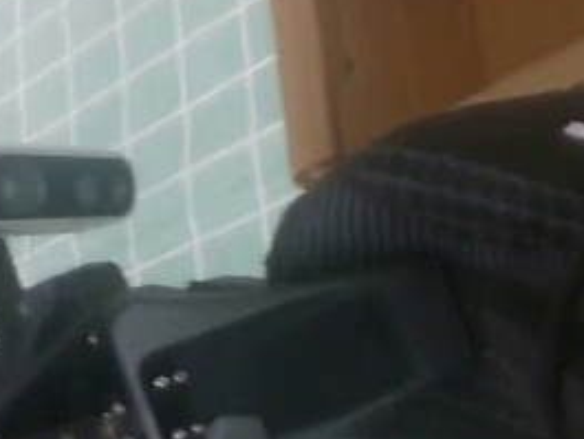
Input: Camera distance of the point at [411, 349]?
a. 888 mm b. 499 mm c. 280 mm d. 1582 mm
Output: c.
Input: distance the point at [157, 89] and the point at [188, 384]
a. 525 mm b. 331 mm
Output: a.
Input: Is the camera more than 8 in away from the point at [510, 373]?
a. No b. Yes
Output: b.
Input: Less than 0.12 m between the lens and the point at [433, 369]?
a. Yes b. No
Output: b.
